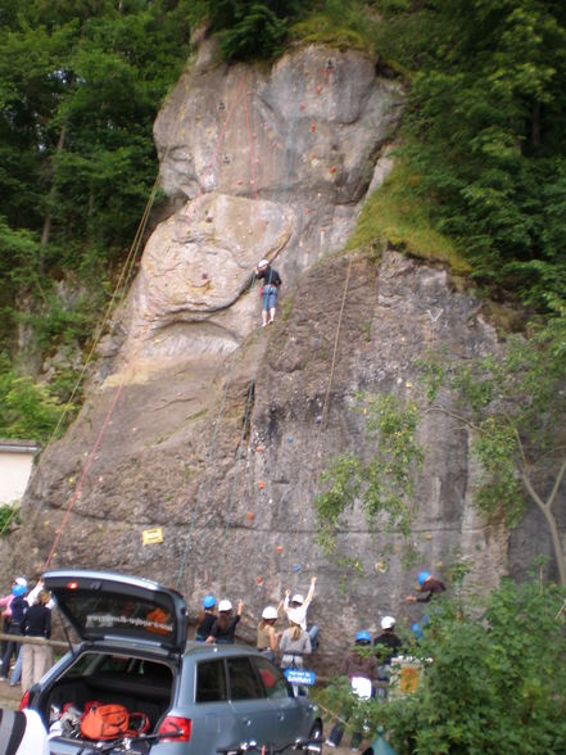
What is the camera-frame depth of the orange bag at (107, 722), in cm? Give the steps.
Edges: (80, 722), (129, 722)
Actual size across the view ≈ 39.8 cm
Apparent size = 129 - 80 = 49 px
Focal length ≈ 820 px
Distance = focal length * actual size / apparent size = 820 * 39.8 / 49 = 666.0 cm
